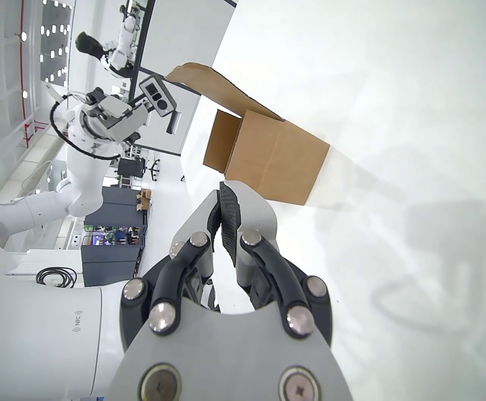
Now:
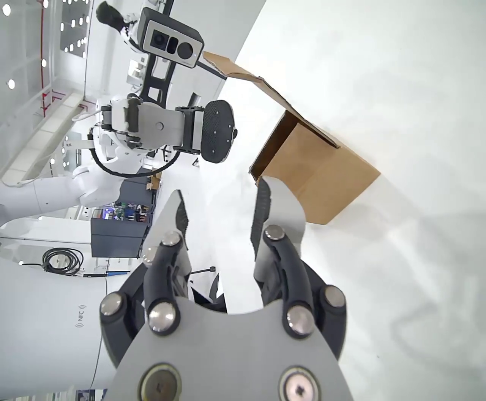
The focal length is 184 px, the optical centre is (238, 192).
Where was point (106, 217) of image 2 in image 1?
[97, 243]
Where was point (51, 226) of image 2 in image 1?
[40, 258]
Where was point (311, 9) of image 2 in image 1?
[263, 29]
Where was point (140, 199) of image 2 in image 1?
[131, 221]
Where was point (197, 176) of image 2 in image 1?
[184, 191]
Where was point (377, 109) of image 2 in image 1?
[314, 103]
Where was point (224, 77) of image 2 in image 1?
[199, 93]
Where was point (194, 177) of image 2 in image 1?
[182, 193]
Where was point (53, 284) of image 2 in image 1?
[49, 295]
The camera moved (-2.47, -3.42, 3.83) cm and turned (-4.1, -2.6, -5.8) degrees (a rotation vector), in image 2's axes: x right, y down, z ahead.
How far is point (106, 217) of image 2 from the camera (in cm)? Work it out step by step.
In image 1: (97, 243)
Lens distortion: small
Corrected for the turn = (97, 243) rotated by (4.1, 2.6, 5.8) degrees = (108, 214)
Shift in y = 214 − 217 = -3 px, too small to triangulate
Estimated depth ≈ 388.1 cm
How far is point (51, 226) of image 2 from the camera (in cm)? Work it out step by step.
In image 1: (40, 258)
Lens distortion: too large to triangulate
Estimated depth ≈ 446.9 cm
